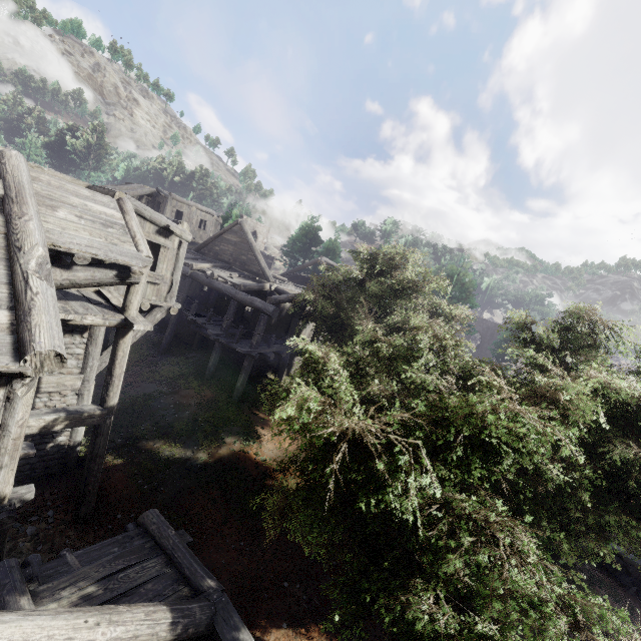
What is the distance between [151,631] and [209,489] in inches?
309

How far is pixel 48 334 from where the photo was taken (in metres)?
4.95

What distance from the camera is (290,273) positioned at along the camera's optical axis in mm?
30188

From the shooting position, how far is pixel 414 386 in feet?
22.5

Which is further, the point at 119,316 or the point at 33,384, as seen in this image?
the point at 119,316

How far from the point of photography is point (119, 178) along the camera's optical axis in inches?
2985

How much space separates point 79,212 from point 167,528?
24.8ft

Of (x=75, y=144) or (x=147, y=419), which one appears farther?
(x=75, y=144)

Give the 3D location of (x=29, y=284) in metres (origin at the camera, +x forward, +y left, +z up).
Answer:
(5.33, 4.84, 0.59)

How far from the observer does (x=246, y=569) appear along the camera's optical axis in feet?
29.4

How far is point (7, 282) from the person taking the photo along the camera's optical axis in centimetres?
544

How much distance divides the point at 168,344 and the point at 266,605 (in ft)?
49.0

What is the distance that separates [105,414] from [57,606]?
5100 mm

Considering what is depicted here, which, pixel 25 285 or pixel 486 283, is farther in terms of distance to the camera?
pixel 486 283

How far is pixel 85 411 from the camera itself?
8.53 metres

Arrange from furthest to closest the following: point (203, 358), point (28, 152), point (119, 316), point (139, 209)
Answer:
point (28, 152)
point (203, 358)
point (139, 209)
point (119, 316)

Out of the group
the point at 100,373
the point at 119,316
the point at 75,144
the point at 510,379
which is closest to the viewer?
the point at 510,379

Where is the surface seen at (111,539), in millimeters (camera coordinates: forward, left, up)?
(5953, 3879, -4065)

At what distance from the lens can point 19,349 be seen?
4766mm

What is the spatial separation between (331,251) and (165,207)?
1871 cm

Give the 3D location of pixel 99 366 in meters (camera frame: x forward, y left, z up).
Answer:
(10.65, 7.34, -1.51)

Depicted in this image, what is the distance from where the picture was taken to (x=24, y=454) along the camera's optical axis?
6.83m

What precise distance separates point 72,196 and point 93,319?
10.6 feet
